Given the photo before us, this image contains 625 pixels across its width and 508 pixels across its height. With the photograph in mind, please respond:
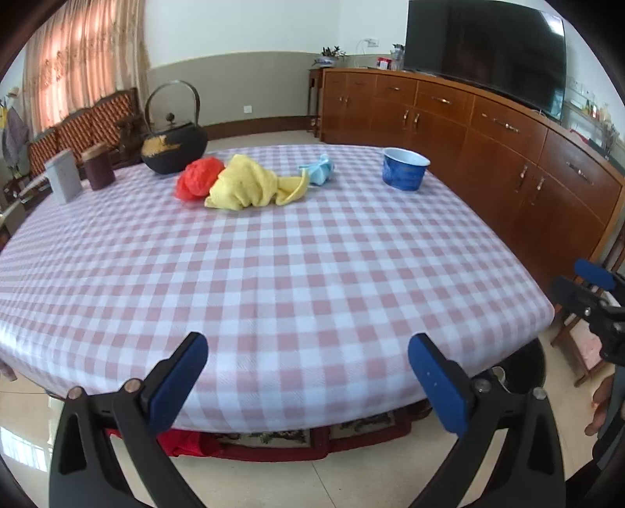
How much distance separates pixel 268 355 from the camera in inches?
6.15

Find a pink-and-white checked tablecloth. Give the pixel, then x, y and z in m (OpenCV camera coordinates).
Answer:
[273,254], at (-0.031, -0.012, 0.232)

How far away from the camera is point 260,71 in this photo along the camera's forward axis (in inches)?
71.98

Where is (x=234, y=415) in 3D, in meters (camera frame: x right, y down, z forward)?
(-0.049, 0.104, 0.139)

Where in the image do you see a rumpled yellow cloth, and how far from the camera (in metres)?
(250, 184), 0.268 metres

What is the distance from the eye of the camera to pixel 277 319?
178 millimetres

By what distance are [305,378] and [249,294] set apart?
8.4 cm

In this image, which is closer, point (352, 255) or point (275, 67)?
point (352, 255)

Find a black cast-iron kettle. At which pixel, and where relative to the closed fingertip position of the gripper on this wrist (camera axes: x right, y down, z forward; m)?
(173,149), offset (-0.243, -0.250, 0.223)

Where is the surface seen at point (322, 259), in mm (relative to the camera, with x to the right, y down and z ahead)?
(16, -7, 228)

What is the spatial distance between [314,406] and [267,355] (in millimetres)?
49

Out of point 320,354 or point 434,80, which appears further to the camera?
point 434,80

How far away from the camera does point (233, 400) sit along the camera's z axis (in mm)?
137

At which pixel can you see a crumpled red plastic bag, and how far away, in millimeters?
[199, 177], 255 millimeters

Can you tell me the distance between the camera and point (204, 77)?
1675 millimetres

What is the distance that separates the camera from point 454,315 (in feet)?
0.588

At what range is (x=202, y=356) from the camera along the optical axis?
97mm

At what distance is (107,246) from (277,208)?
0.243 meters

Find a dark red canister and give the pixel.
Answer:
(99,168)

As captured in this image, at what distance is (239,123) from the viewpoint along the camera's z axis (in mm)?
2176

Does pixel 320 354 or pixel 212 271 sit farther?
pixel 212 271

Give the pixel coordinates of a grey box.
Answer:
(63, 182)

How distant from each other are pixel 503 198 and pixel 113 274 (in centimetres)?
122.5
